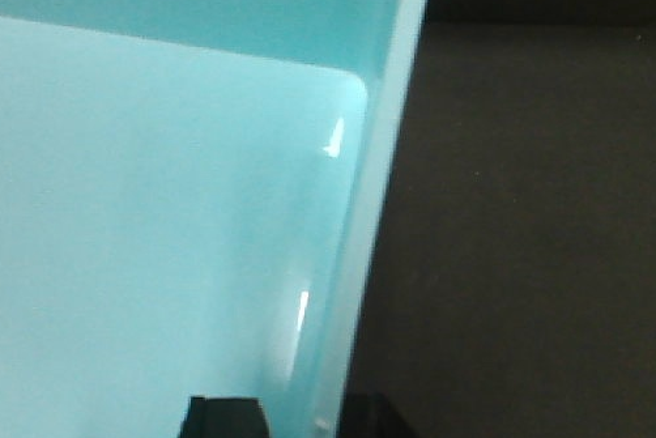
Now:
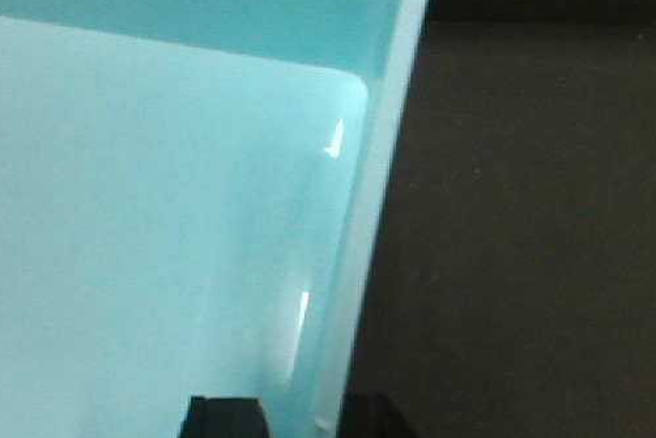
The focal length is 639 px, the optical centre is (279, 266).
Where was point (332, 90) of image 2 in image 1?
[335, 94]
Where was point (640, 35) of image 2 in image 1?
[641, 37]
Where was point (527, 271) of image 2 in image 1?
[527, 273]
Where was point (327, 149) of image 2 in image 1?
[326, 149]
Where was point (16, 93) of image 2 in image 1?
[16, 95]
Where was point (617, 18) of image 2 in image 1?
[617, 20]
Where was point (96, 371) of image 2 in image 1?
[96, 377]
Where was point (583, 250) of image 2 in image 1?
[583, 252]
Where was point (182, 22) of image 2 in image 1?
[184, 25]
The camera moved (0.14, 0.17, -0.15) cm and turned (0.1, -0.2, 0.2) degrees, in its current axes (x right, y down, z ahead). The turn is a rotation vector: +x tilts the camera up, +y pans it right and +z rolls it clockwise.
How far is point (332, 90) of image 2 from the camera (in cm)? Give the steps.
In image 1: (335, 94)
Lens distortion: small
Corrected for the turn = (335, 94) rotated by (-0.1, 0.2, -0.2) degrees = (337, 95)
Shift in x = 337 − 332 = 5 px, too small to triangulate
Estimated depth ≈ 20.5 cm
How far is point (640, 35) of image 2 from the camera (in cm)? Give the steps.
In image 1: (641, 37)
Lens distortion: small
Corrected for the turn = (641, 37) rotated by (-0.1, 0.2, -0.2) degrees = (643, 37)
Shift in x = 643 − 640 = 3 px, too small to triangulate
Estimated depth ≈ 64.9 cm
